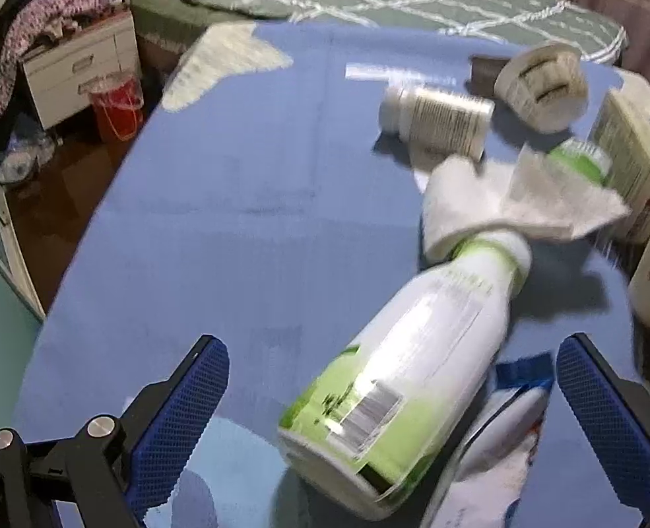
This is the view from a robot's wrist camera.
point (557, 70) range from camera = 27 cm.
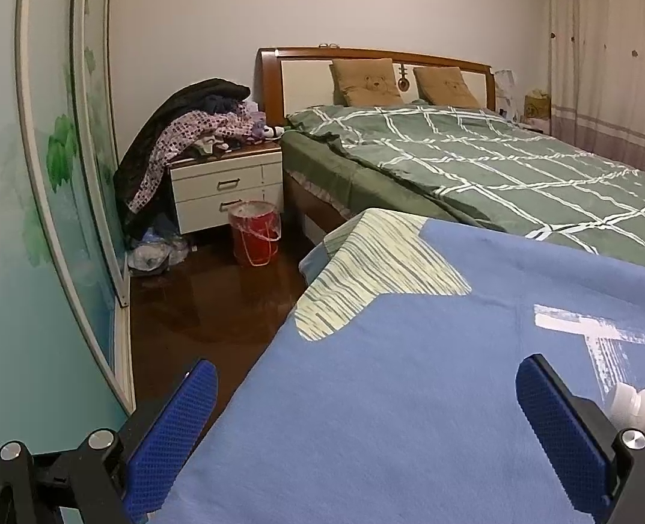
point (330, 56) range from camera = 204 cm.
